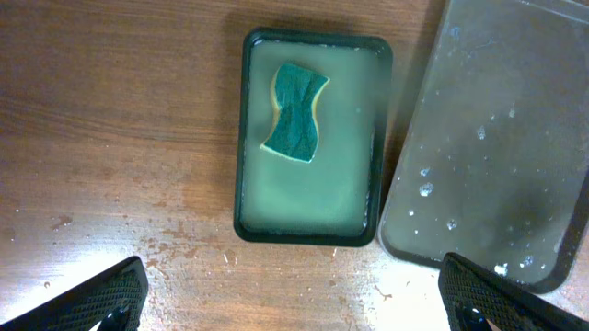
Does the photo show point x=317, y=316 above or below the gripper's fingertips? below
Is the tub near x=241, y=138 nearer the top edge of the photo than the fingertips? yes
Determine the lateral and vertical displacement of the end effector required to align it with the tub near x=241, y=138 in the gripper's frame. 7 cm to the left / 7 cm down
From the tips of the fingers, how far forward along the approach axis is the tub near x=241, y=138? 31 cm
